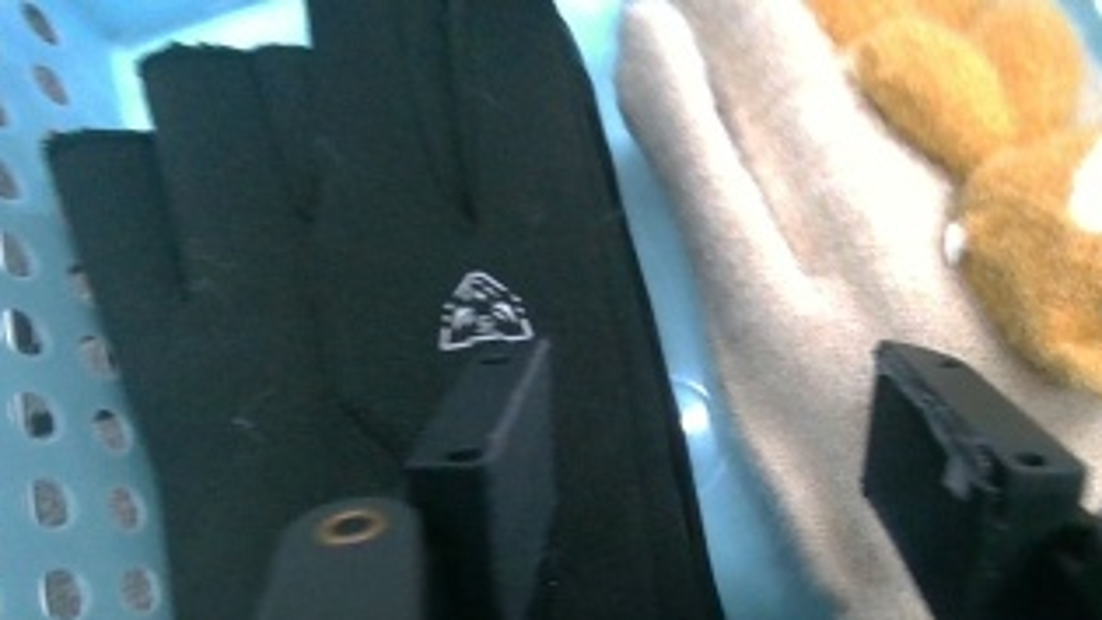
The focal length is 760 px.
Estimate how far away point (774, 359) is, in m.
0.122
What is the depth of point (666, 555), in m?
0.130
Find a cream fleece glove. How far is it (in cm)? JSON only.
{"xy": [806, 201], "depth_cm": 12.1}
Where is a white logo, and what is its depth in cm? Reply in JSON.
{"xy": [488, 306], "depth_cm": 12.7}
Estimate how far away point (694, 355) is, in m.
0.153
